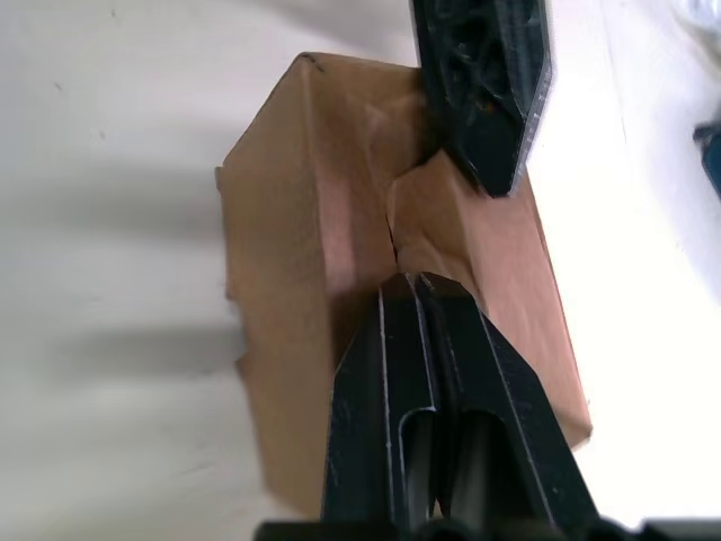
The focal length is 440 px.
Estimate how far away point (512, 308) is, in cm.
10.4
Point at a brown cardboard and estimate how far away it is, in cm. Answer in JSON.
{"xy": [321, 175], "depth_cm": 9.2}
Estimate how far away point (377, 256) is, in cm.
9.7
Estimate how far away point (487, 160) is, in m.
0.102
